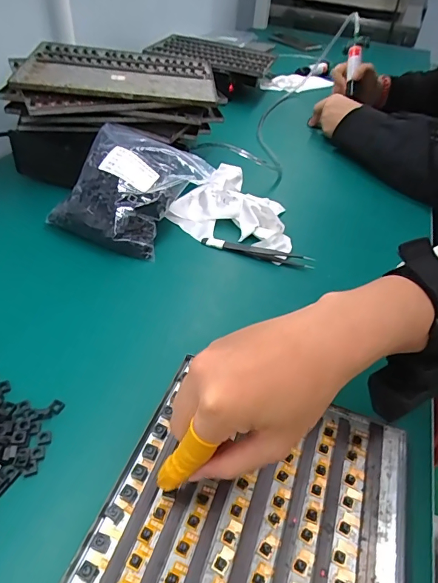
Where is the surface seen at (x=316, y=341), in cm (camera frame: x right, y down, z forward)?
(5.4, 2.8, 22.8)

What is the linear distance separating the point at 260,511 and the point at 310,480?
0.137 feet

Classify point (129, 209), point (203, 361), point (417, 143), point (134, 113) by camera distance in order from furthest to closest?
point (417, 143), point (134, 113), point (129, 209), point (203, 361)

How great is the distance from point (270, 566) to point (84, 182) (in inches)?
15.28

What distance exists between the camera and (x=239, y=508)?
265mm

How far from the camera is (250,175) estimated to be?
1.991ft

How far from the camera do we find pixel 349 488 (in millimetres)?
280

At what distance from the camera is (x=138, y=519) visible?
25.6cm

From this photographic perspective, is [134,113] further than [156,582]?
Yes

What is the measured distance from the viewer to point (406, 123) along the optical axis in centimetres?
60.8

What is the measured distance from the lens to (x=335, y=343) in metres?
0.23

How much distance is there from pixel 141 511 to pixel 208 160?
0.50m

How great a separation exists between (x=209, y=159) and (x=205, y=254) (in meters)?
0.22

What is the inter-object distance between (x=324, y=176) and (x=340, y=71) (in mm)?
289

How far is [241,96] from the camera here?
34.42 inches

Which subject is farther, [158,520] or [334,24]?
[334,24]

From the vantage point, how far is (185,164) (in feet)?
1.63

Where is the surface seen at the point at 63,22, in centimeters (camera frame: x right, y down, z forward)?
(-25.7, -44.4, 67.9)

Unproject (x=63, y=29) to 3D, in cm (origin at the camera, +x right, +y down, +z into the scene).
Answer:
(-25.9, -43.6, 68.5)

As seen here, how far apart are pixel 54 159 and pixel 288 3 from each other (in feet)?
4.95

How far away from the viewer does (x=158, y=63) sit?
616 mm

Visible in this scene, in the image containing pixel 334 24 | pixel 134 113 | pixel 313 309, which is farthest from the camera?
pixel 334 24
